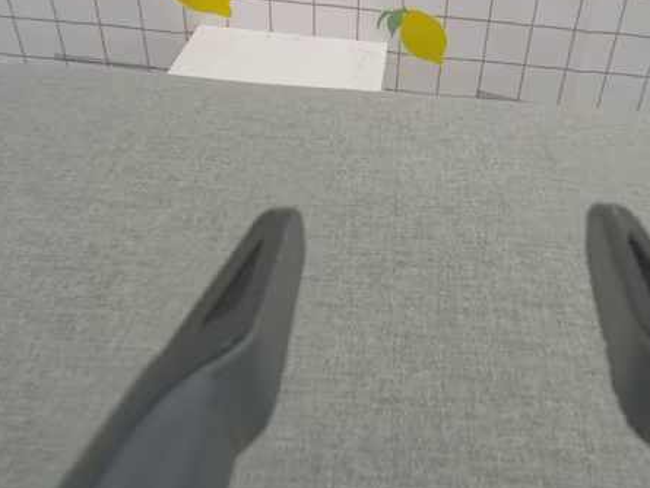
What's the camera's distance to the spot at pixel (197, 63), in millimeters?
755
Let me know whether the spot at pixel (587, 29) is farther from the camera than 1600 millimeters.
no
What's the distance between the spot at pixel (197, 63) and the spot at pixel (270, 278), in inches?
27.7
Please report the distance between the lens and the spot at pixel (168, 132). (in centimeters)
27.8
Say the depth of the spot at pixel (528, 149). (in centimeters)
27.2
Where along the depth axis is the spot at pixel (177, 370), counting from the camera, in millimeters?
79
